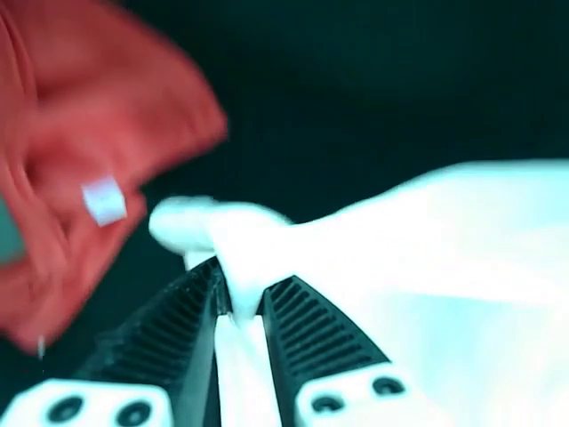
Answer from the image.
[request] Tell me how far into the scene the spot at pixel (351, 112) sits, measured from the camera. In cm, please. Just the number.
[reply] 23.5
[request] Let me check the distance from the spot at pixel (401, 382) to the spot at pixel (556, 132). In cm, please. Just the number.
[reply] 21.2
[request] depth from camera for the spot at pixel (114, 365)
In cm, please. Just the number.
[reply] 8.0
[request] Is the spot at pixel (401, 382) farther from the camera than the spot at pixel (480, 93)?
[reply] No
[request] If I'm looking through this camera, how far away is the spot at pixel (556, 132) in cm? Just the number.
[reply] 22.5
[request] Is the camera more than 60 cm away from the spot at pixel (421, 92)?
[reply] No
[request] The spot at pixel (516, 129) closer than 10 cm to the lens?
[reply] No
